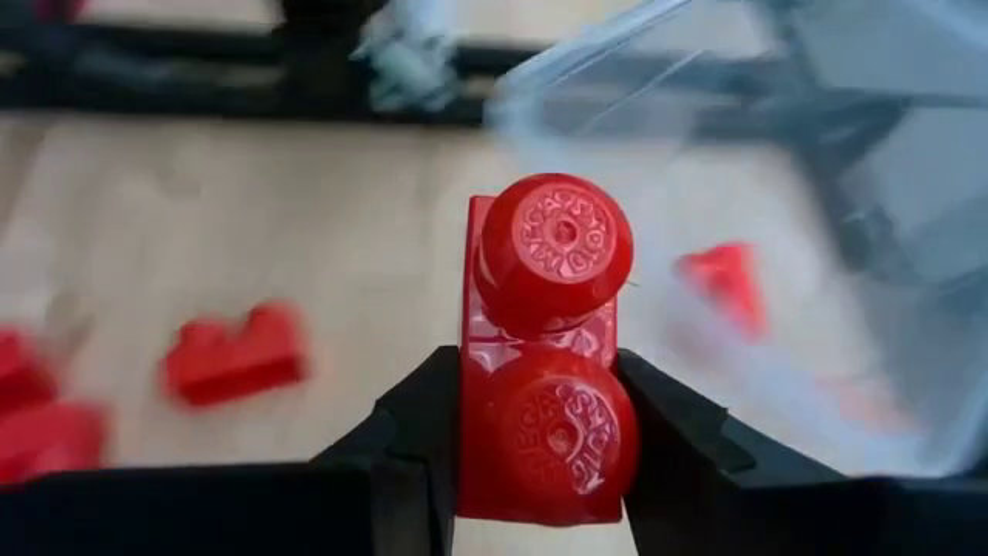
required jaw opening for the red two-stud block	2.8 cm.
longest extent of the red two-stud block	5.4 cm.
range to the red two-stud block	9.0 cm.
